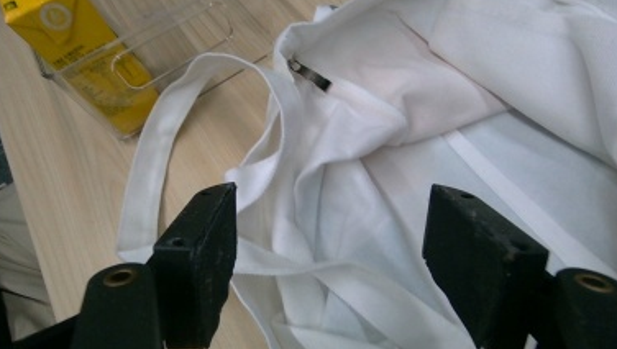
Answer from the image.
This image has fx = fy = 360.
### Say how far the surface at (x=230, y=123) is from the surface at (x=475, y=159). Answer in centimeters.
Around 17.4 centimeters.

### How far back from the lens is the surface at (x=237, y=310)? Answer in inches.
Around 8.3 inches.

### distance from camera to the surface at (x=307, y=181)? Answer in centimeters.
Around 21.0 centimeters.

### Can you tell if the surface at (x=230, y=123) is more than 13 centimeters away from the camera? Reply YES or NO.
YES.

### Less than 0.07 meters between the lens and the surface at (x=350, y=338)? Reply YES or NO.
NO.

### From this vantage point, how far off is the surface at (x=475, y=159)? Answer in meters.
Around 0.235 meters.

